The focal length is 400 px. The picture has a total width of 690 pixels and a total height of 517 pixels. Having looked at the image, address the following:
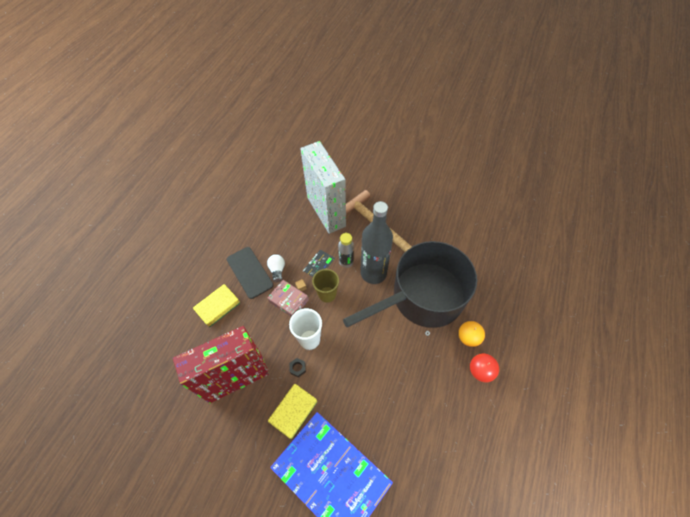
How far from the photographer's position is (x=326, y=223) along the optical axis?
1.188m

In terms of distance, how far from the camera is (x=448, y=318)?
39.79 inches

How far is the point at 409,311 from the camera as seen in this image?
1027 millimetres

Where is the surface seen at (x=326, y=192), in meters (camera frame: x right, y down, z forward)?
(-0.048, -0.172, 1.049)

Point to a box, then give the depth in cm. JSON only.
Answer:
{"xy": [288, 298], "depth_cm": 107.6}

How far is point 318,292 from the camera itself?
1.037 meters

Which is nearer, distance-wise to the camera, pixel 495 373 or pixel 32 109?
pixel 495 373

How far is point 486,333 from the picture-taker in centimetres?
104.9

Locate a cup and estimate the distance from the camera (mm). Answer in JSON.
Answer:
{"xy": [306, 327], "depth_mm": 1040}

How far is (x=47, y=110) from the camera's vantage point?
1509mm

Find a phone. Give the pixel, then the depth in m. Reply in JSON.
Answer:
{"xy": [249, 272], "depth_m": 1.140}

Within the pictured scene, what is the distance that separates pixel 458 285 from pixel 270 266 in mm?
524

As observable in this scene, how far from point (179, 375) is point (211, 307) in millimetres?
284

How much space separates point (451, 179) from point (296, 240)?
54.6 centimetres

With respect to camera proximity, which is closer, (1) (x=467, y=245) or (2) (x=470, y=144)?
(1) (x=467, y=245)

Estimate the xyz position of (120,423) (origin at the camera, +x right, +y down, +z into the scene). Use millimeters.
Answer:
(-529, 389, 949)

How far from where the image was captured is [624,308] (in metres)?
1.081

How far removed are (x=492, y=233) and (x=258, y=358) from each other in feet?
2.520

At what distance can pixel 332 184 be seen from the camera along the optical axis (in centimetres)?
103.5

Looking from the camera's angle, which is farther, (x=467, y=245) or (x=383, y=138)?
(x=383, y=138)
